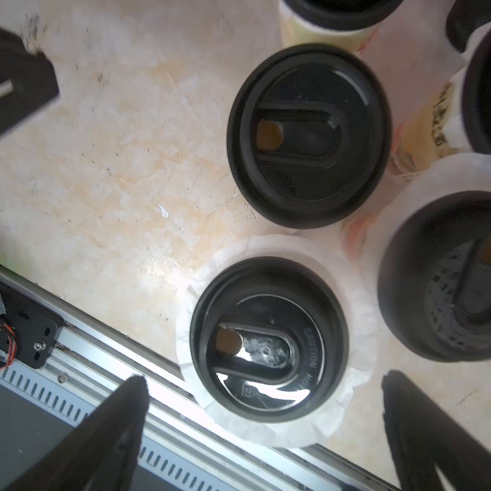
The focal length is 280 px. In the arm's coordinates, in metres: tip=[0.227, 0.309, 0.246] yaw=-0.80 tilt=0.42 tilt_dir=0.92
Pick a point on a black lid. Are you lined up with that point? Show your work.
Black lid: at (269, 340)
Spot straight below the gripper: (269, 340)
Offset right in the picture ≈ 0.001 m
Offset up in the picture ≈ -0.001 m
Picture right, in the arm's axes = (cos(yaw), sin(yaw)) = (cos(-0.80), sin(-0.80)) = (0.697, -0.717)
Picture up, in the arm's axes = (-sin(yaw), cos(yaw)) = (0.717, 0.697)
Move = offset right × picture right + offset up × picture up = 0.001 × (0.697, -0.717) + (-0.001) × (0.717, 0.697) = (0.000, -0.001) m
Target = tip + move = (0.227, 0.309) + (0.000, -0.001) = (0.227, 0.308) m
Distance to move = √(0.000² + (-0.001)²) = 0.001 m
Lined up (within 0.02 m)? 0.001 < 0.02, so yes
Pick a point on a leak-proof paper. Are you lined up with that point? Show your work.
Leak-proof paper: at (241, 429)
Spot straight below the gripper: (269, 340)
Offset right in the picture ≈ -0.018 m
Offset up in the picture ≈ -0.058 m
Picture right, in the arm's axes = (cos(yaw), sin(yaw)) = (cos(-0.80), sin(-0.80)) = (0.697, -0.717)
Picture up, in the arm's axes = (-sin(yaw), cos(yaw)) = (0.717, 0.697)
Move = offset right × picture right + offset up × picture up = -0.018 × (0.697, -0.717) + (-0.058) × (0.717, 0.697) = (-0.054, -0.028) m
Target = tip + move = (0.227, 0.309) + (-0.054, -0.028) = (0.173, 0.281) m
Distance to move = √((-0.054)² + (-0.028)²) = 0.061 m
Lined up (within 0.02 m)? 0.061 ≥ 0.02, so no
